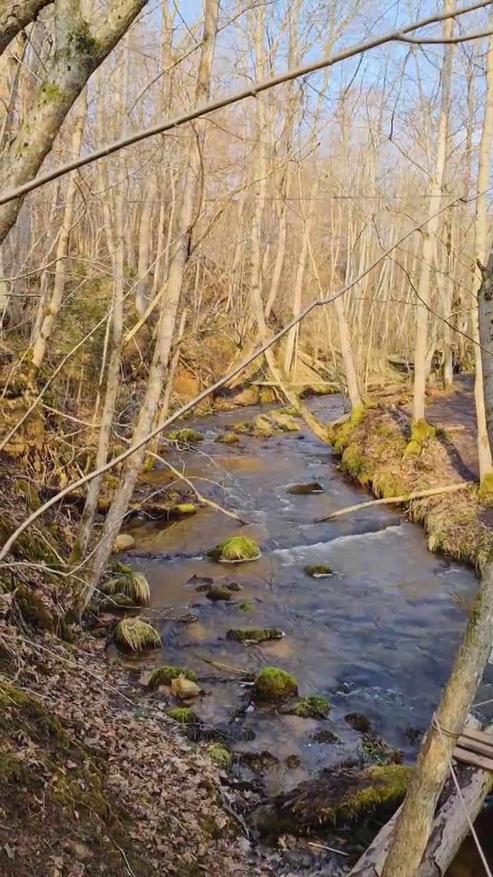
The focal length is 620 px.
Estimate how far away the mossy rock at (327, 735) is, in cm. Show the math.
Opposite edges: (311, 738), (340, 740)
Real size: about 27.5 cm
Apparent size = sqrt((340 - 311)^2 + (740 - 738)^2) = 29 px
Depth = focal length * real size / apparent size = 620 * 27.5 / 29 = 587.9 cm
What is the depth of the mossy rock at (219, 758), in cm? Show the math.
Opposite edges: (210, 745), (229, 767)
Real size: about 24.9 cm
Apparent size = sqrt((229 - 210)^2 + (767 - 745)^2) = 29 px
Depth = focal length * real size / apparent size = 620 * 24.9 / 29 = 532.3 cm
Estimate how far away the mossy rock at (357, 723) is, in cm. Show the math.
Opposite edges: (347, 713), (368, 732)
Real size: about 27.5 cm
Apparent size = sqrt((368 - 347)^2 + (732 - 713)^2) = 28 px
Depth = focal length * real size / apparent size = 620 * 27.5 / 28 = 608.9 cm
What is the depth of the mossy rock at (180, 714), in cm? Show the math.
Opposite edges: (167, 714), (195, 716)
Real size: about 26.3 cm
Apparent size = sqrt((195 - 167)^2 + (716 - 714)^2) = 28 px
Depth = focal length * real size / apparent size = 620 * 26.3 / 28 = 582.4 cm
